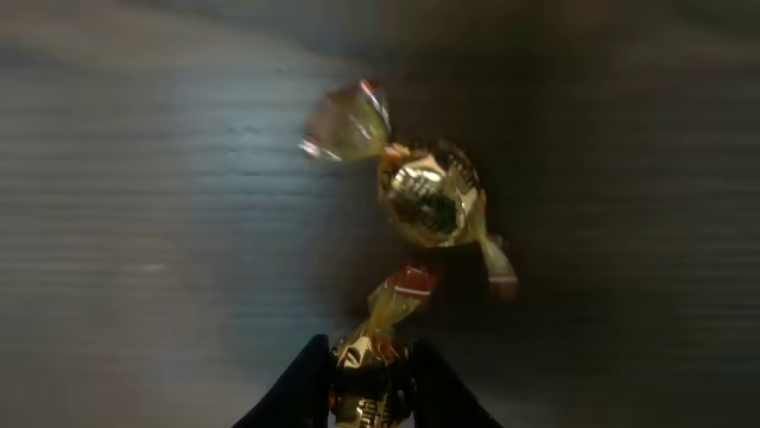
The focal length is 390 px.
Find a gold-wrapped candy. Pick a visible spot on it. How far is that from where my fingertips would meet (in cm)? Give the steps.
Where the fingertips would meet: pixel (378, 337), depth ~ 9.9 cm
Gold-wrapped candy: pixel (431, 192), depth ~ 8.7 cm
Ahead = object depth - fingertip depth = 8.7 - 9.9 = -1.2 cm
Right of the fingertips ~ 1.2 cm
Down from the fingertips ~ -3.6 cm
Total distance = sqrt(ahead**2 + right**2 + down**2) = sqrt((-1.2)**2 + 1.2**2 + (-3.6)**2) = 4.0 cm
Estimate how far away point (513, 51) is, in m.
0.091
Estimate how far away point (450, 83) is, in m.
0.093
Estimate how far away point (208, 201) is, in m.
0.103
